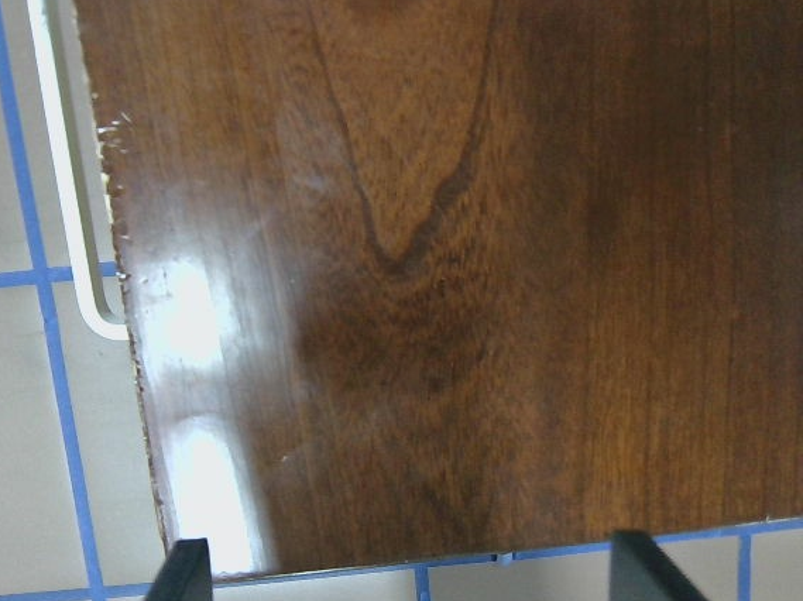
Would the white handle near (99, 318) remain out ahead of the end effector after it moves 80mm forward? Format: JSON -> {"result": true}
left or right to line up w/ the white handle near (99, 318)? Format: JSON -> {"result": "left"}
